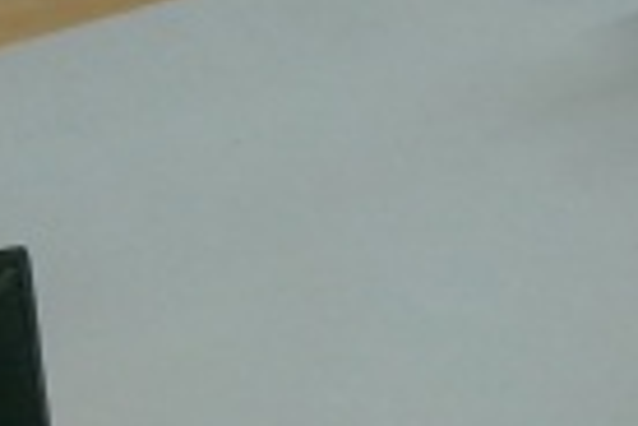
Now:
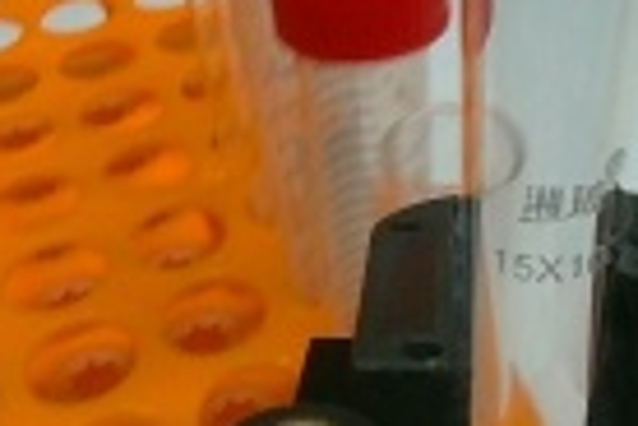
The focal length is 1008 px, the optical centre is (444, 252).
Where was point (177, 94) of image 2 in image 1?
out of view
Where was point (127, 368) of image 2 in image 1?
out of view
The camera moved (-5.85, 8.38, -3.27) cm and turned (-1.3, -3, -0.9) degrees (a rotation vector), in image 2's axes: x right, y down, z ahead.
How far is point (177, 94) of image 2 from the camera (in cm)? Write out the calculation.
Same point in image 1: out of view, so can't triangulate
Depth by eye ≈ 22.1 cm
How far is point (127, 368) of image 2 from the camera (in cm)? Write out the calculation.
Same point in image 1: out of view, so can't triangulate
Depth by eye ≈ 16.8 cm
